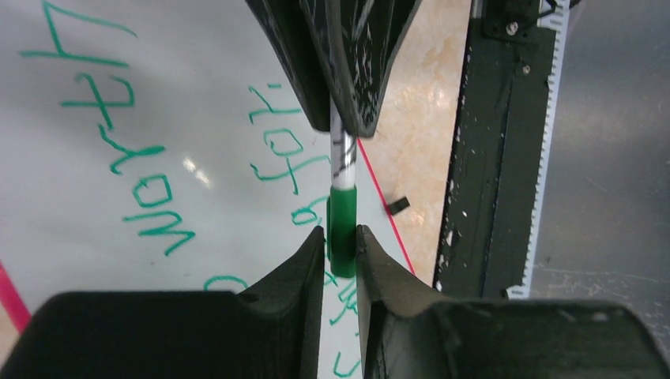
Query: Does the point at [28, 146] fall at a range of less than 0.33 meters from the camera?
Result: yes
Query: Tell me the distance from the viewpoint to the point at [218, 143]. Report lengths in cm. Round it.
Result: 24
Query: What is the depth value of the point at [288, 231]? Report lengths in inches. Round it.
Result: 11
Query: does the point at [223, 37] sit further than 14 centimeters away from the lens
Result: yes
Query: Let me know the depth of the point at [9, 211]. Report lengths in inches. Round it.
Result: 6
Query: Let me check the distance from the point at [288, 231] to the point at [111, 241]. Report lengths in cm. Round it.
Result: 12
